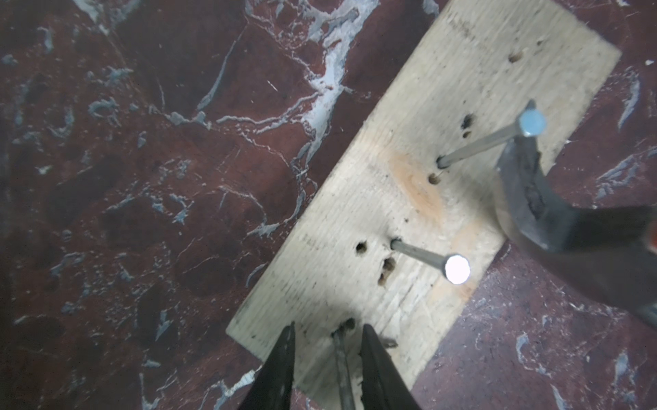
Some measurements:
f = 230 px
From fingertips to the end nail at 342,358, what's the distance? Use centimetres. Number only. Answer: 1.2
